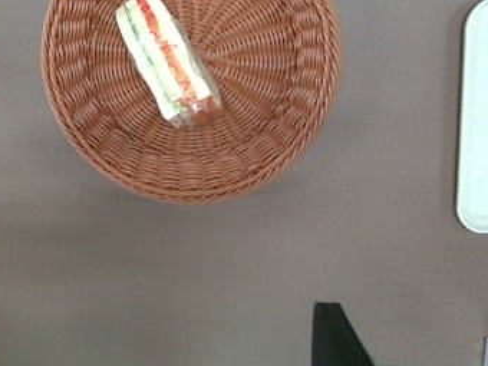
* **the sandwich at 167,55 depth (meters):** 0.504
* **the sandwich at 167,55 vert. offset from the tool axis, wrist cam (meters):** up by 0.064
